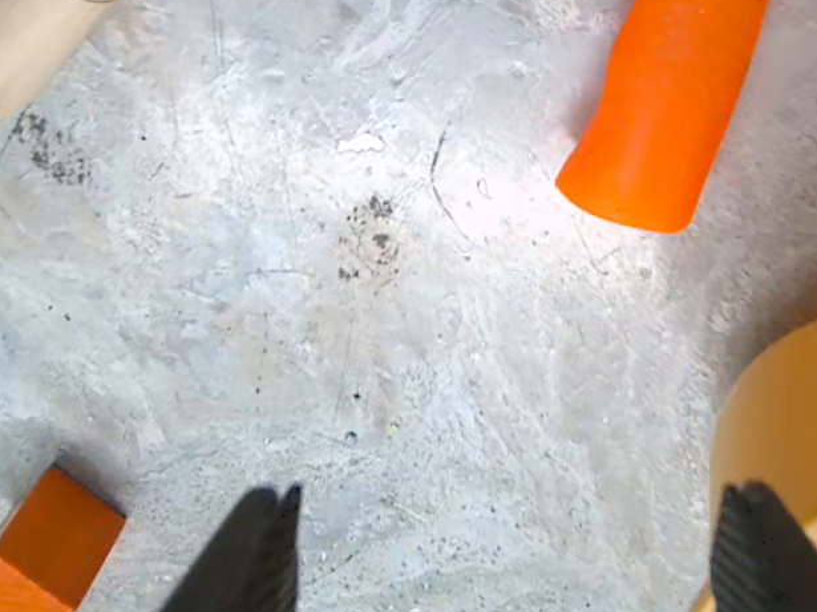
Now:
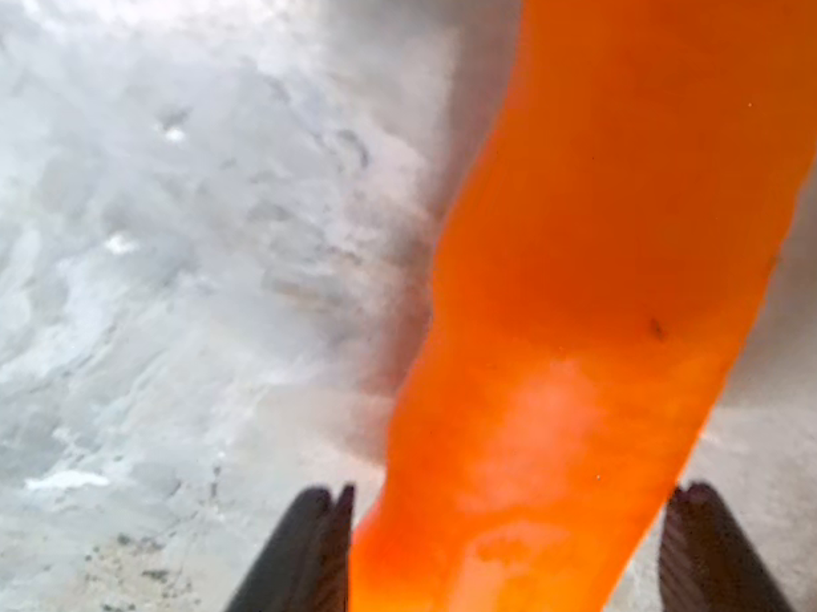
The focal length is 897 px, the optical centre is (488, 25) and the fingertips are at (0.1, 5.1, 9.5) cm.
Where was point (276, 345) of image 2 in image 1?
[494, 44]
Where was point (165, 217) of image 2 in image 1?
out of view
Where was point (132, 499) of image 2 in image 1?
[390, 163]
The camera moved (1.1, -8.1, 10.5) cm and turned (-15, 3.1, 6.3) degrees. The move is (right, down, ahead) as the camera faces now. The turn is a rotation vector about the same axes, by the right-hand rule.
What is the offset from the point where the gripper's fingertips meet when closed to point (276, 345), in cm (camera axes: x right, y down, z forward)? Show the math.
Match in image 1: (494, 44)
Lens distortion: small
Corrected for the turn = (494, 44) rotated by (15, -3.1, -6.3) degrees = (434, -193)
Disparity in y = -193 - 345 = -538 px
Pixels from centre = -193 - 25 = -218 px
Depth = (focal length * move down - pixels from centre * move ahead) / disparity = (897 * (-8.1) - (-218) * 10.5) / (-538) = (-7265.7 - (-2289)) / (-538) = -4976.7 / (-538) = 9.3 cm
Right of the camera ≈ -2.2 cm
Down from the camera ≈ 3.1 cm
From the fingertips = (right, down, depth) - fingertips = (-2.2, 3.1, 9.3) - (0.1, 5.1, 9.5) = (-2.3, -2.0, -0.2) cm
Is that point where the fingertips would close? no
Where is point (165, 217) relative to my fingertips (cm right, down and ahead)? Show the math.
Match in image 1: out of view, so can't triangulate
Depth by eye ≈ 8.4 cm
Right of the camera = (x - centre x) * depth / focal length = (165 - 488) * 8.4 / 897 = -3.0 cm
Down from the camera = (y - centre y) * depth / focal length = (217 - 25) * 8.4 / 897 = 1.8 cm
From the fingertips = (right, down, depth) - fingertips = (-3.0, 1.8, 8.4) - (0.1, 5.1, 9.5) = (-3.1, -3.3, -1.1) cm
Is that point where the fingertips would close? no
